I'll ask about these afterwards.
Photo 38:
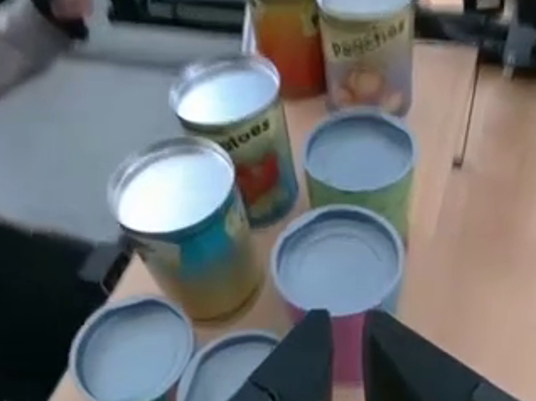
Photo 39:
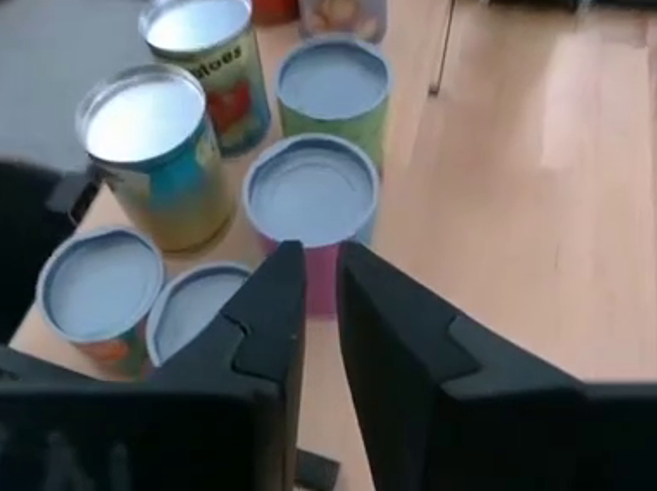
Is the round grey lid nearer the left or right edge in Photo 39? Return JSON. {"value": "left"}
